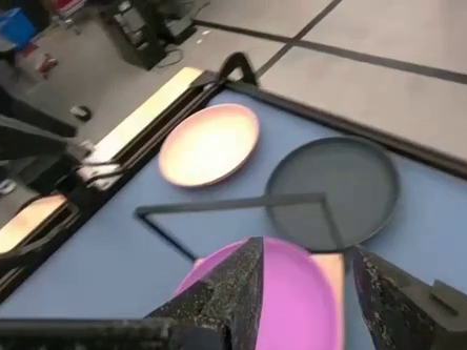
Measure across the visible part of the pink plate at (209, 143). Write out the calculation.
Physical span ≈ 19.8 cm
Edge pixels: (166, 178), (254, 112)
Span in pixels = √((254 − 166)² + (178 − 112)²) = 110 px
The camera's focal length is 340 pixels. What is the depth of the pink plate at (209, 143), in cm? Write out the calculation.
Depth = focal length × physical span ÷ span in pixels = 340 × 19.8 ÷ 110 = 61.2 cm
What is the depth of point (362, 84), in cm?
186.5
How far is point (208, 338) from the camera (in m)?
0.050
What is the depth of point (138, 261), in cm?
54.2
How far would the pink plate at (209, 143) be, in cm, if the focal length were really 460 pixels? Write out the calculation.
Depth = focal length × physical span ÷ span in pixels = 460 × 19.8 ÷ 110 = 82.8 cm
